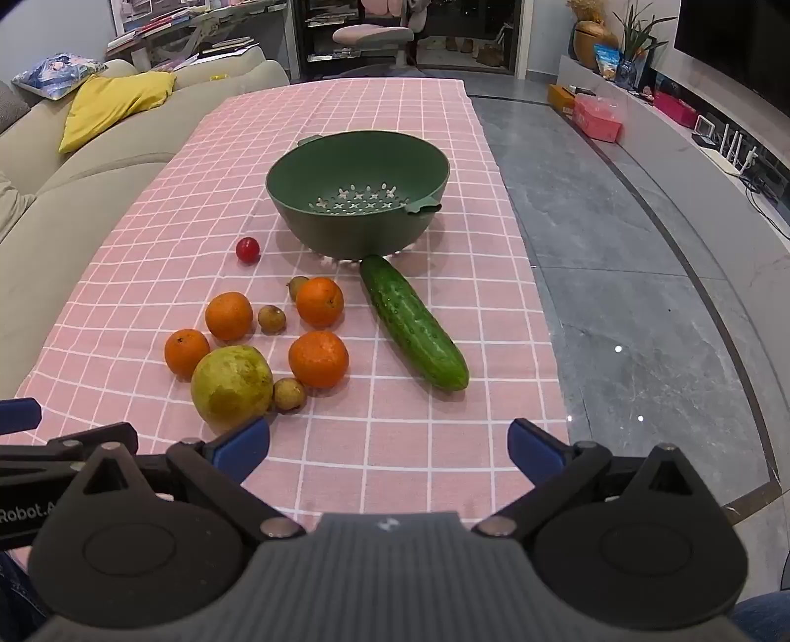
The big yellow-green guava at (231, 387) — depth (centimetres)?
About 23.4 centimetres
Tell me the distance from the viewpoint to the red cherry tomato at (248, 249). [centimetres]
About 37.9 centimetres
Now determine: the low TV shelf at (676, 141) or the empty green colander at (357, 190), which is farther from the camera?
The low TV shelf
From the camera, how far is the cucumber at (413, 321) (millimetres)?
About 291 millimetres
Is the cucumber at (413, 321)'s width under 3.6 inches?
Yes
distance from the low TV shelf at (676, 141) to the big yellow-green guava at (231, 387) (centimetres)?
About 183.0 centimetres
